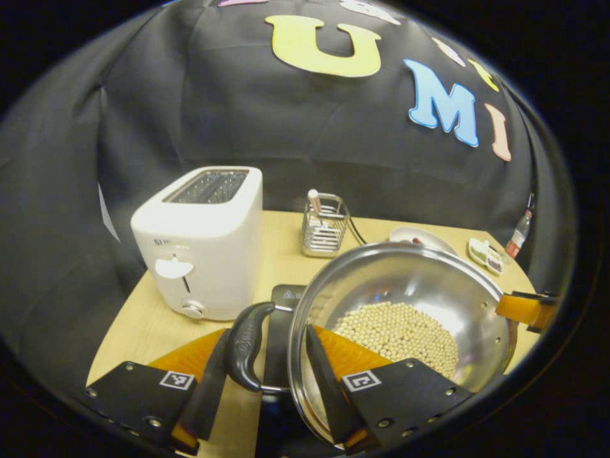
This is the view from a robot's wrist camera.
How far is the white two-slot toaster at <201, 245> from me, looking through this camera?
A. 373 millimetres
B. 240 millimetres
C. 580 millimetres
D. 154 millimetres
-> D
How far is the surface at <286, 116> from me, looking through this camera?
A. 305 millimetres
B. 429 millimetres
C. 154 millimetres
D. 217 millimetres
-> B
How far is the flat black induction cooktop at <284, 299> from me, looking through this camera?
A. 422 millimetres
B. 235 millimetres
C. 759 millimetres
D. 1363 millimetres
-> B
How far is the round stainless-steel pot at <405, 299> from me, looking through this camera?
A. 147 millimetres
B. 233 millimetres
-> B
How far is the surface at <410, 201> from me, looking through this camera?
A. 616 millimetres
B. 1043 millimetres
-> A
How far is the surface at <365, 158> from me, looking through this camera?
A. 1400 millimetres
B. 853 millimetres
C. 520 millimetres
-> C
